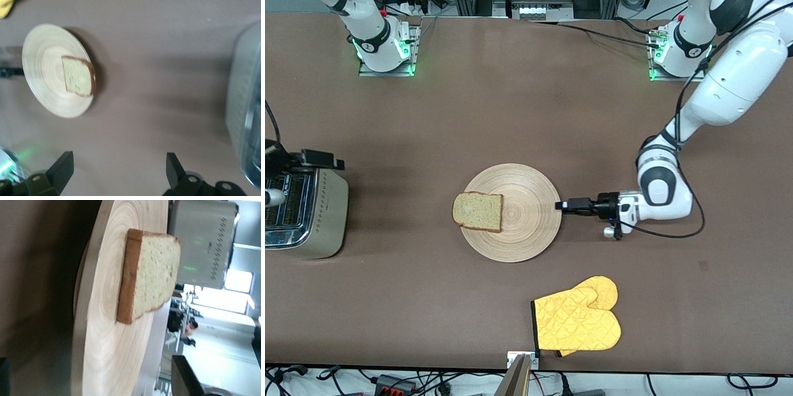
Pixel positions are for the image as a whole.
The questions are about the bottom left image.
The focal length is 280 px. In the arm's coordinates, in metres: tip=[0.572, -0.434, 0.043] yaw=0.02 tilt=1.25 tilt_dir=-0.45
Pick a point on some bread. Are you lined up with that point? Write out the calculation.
Bread: at (151, 275)
Where the gripper would land if lowered straight down: (25, 342)
Error right in the image: about 0.155 m
Error up in the image: about -0.037 m (measured parallel to the ground, though from here the point appears above the landing spot)
Image right, in the arm's axes = (cos(yaw), sin(yaw)) = (cos(0.02), sin(0.02)) = (1.000, 0.020)
Image up, in the arm's axes = (-sin(yaw), cos(yaw)) = (-0.020, 1.000)
Move = error right * image right + error up * image up = 0.155 * (1.000, 0.020) + (-0.037) * (-0.020, 1.000) = (0.156, -0.034) m
Target = tip + move = (0.572, -0.434) + (0.156, -0.034) = (0.728, -0.468) m
Length of the move = sqrt(0.156^2 + (-0.034)^2) = 0.160 m
Lined up (within 0.02 m)? 0.160 >= 0.02, so no
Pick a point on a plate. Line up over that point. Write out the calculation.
Plate: at (112, 318)
Where the gripper would land if lowered straight down: (25, 342)
Error right in the image: about 0.100 m
Error up in the image: about -0.060 m (measured parallel to the ground, though from here the point appears above the landing spot)
Image right, in the arm's axes = (cos(yaw), sin(yaw)) = (cos(0.02), sin(0.02)) = (1.000, 0.020)
Image up, in the arm's axes = (-sin(yaw), cos(yaw)) = (-0.020, 1.000)
Move = error right * image right + error up * image up = 0.100 * (1.000, 0.020) + (-0.060) * (-0.020, 1.000) = (0.101, -0.058) m
Target = tip + move = (0.572, -0.434) + (0.101, -0.058) = (0.673, -0.492) m
Length of the move = sqrt(0.101^2 + (-0.058)^2) = 0.116 m
Already lined up (within 0.02 m)? 0.116 >= 0.02, so no
